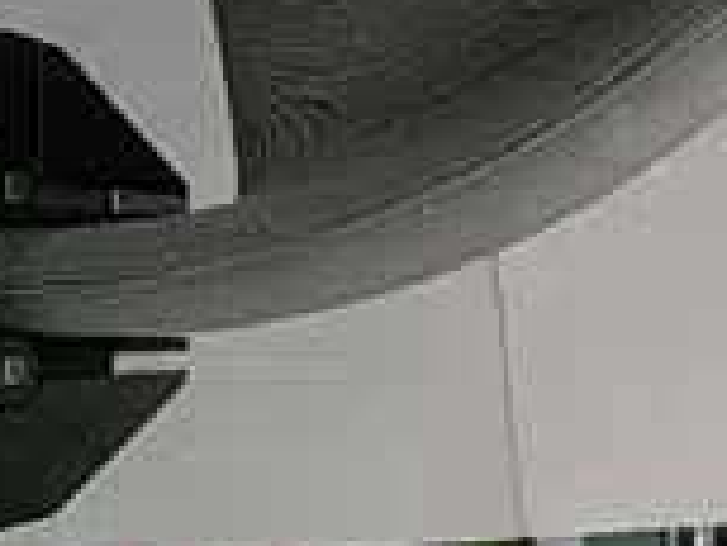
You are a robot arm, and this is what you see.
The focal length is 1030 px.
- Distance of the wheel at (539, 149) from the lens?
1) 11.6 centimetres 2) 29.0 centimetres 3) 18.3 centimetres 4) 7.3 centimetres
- 1
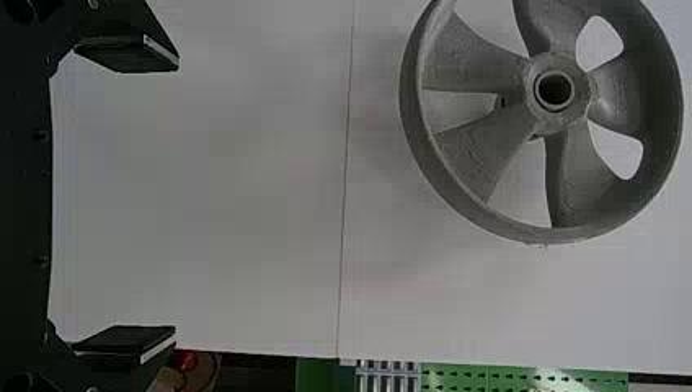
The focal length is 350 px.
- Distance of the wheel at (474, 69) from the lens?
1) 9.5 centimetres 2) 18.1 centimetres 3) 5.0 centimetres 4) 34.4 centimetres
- 4
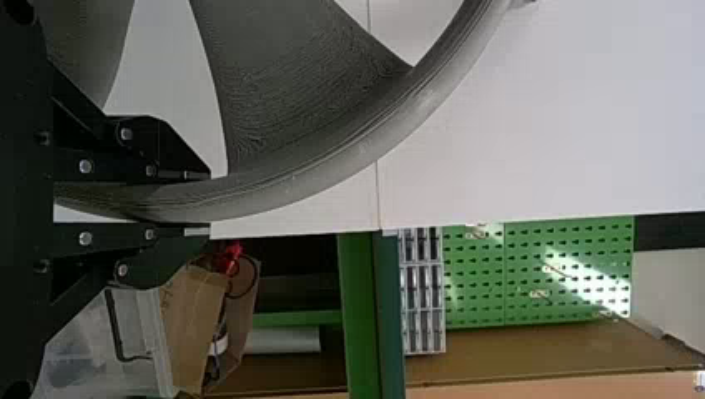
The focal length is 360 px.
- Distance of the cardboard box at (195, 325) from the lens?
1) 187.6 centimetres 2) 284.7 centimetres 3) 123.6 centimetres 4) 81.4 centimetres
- 4
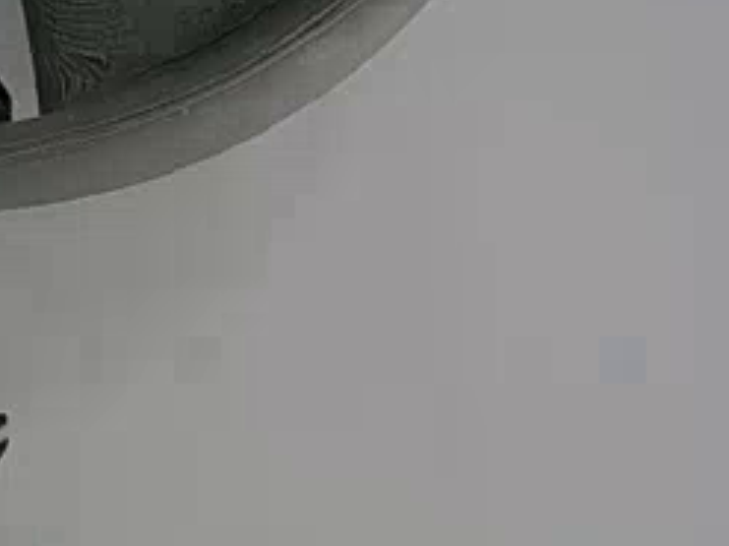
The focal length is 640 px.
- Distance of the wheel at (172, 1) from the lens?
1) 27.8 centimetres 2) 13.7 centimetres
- 2
